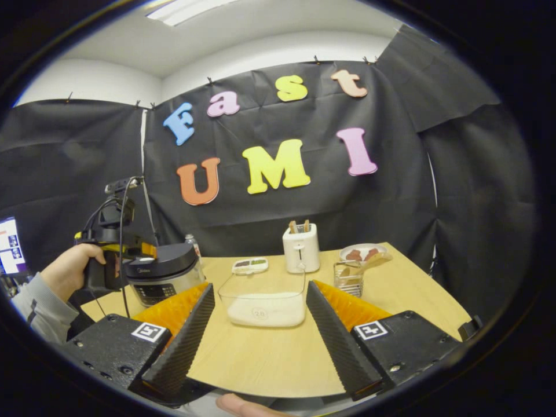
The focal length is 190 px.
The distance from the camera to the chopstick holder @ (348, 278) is 42 cm.
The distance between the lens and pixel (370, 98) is 85 cm.
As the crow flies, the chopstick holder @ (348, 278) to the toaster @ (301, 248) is 25 cm.
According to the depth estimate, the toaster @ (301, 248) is 65 cm from the camera.
